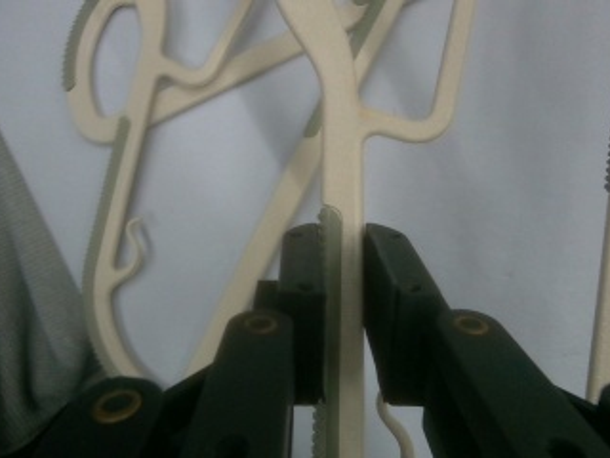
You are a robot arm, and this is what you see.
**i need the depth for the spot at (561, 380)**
I'd say 17.2 cm.

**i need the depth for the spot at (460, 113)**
I'd say 17.9 cm.

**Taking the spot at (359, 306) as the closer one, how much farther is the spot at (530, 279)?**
8.4 cm farther.

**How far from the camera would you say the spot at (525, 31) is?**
17.8 cm.

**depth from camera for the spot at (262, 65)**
18.2 cm from the camera.

